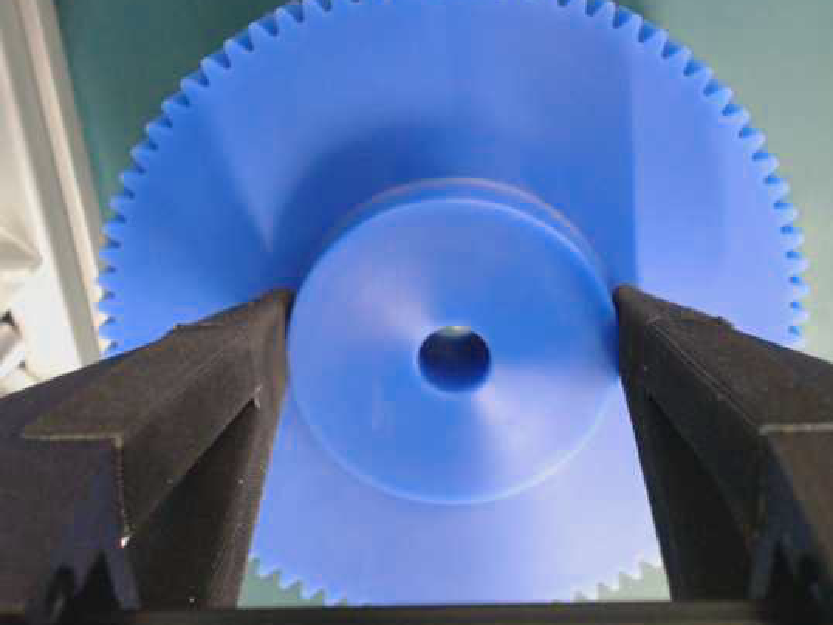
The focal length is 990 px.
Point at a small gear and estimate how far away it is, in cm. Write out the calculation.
Location: (449, 355)
Endpoints: (281, 8), (650, 562)
Apparent size = sqrt((650 - 281)^2 + (562 - 8)^2) = 666 px
Physical size: about 11.9 cm
Distance = focal length * physical size / apparent size = 990 * 11.9 / 666 = 17.7 cm
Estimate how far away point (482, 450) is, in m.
0.17
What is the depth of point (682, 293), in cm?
17.5
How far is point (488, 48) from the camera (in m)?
0.16
